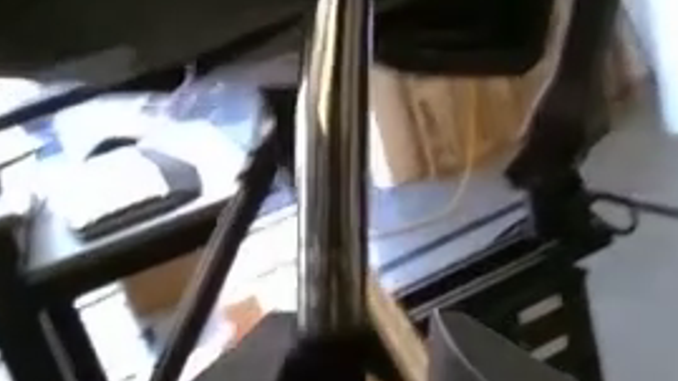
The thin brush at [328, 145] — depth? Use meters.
Approximately 0.096 meters.

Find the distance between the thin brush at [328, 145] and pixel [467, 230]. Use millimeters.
Approximately 3073 millimeters.

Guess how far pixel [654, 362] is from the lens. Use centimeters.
Approximately 209.2 centimeters.

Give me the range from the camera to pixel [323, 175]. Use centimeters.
Approximately 9.6 centimeters.

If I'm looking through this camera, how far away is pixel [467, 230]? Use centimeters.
Approximately 312.8 centimeters.

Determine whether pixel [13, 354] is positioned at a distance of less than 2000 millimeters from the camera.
Yes.

